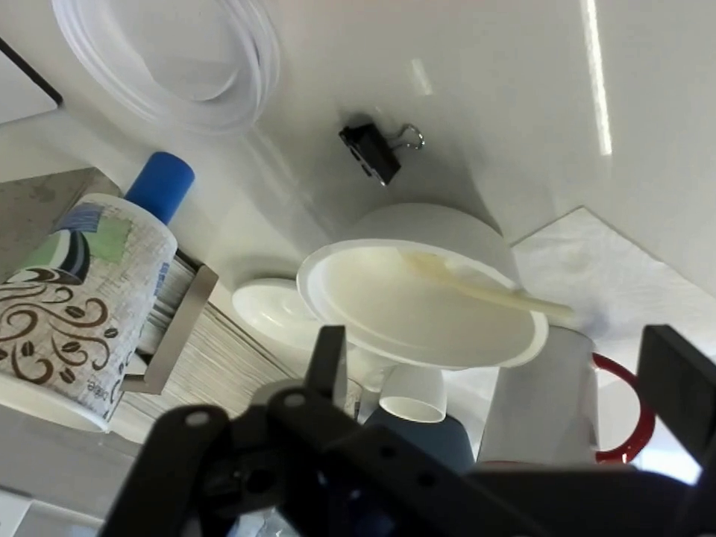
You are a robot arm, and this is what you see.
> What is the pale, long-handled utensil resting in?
It is resting in the white bowl, with its handle sticking out over the rim.
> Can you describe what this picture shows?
A black gripper is over a cluttered, shiny white surface with a bowl, cups, a mug, a binder clip and other small items.
> Does pixel (538,333) lie beyond 710 mm of the camera?
no
> At what distance from the camera does the white bowl @ (427,224) appear? Give it in millimetres.
approx. 287 mm
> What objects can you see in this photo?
There is a white bowl with a pale utensil in it, a black binder clip, a patterned paper cup, a mug with a red handle, a white napkin and some clear round plastic items.
